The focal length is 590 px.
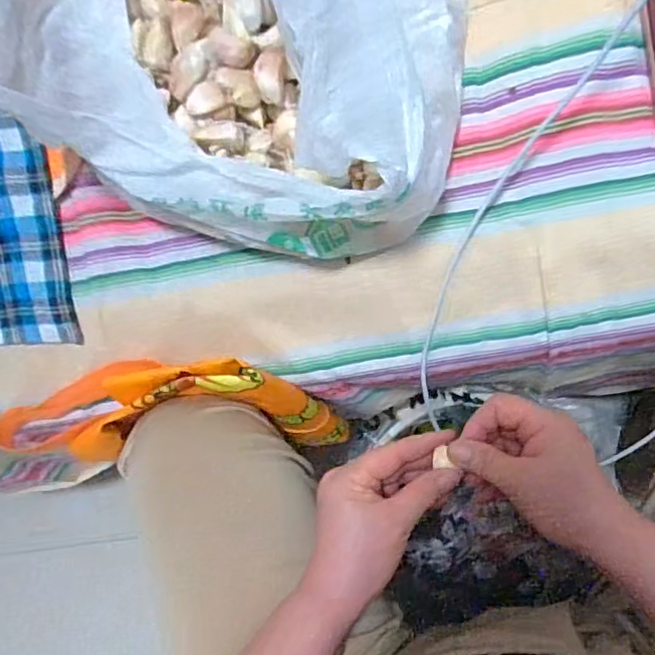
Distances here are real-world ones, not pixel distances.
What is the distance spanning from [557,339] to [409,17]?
21.6 cm

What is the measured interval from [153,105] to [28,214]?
139 millimetres

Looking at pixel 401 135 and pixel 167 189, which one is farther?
pixel 167 189

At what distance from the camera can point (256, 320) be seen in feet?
1.429

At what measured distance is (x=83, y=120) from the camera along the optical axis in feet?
1.166

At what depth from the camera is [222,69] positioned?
39.8cm

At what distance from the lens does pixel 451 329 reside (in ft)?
1.365

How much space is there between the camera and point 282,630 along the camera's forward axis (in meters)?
0.326

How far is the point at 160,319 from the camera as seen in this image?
45.4 cm

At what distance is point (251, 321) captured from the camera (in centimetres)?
43.7

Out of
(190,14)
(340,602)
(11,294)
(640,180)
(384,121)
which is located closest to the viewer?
(384,121)

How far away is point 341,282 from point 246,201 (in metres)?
0.090

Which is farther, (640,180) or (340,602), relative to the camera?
(640,180)

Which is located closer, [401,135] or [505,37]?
[401,135]

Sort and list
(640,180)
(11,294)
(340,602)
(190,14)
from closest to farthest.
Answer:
(340,602) < (640,180) < (190,14) < (11,294)

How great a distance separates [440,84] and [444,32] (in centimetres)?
2.5

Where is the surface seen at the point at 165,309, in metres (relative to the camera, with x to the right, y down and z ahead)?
(-0.108, -0.008, 0.451)

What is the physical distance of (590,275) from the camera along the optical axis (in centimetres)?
39.2

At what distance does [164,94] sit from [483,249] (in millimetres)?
209

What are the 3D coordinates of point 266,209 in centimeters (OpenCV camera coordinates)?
(-2.9, -6.1, 34.7)

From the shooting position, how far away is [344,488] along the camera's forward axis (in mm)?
363

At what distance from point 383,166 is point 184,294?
0.684 ft

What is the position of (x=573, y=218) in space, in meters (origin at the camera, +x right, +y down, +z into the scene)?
(0.162, -0.070, 0.381)
